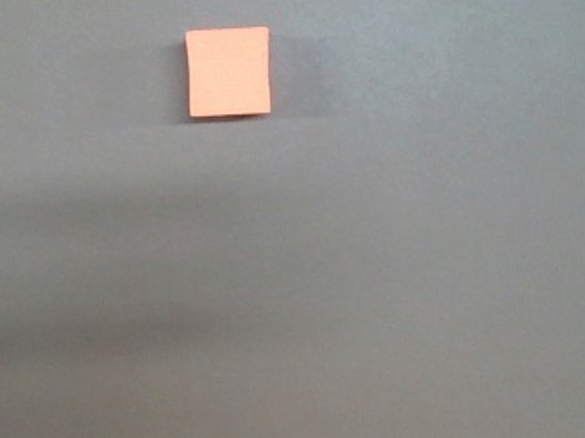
To pick up the orange block, how wide is it across?
[A] 12.5 cm [B] 5.9 cm [C] 2.8 cm
B
How far into the scene is the orange block, counting from the camera?
[A] 51.0 cm [B] 34.2 cm
A
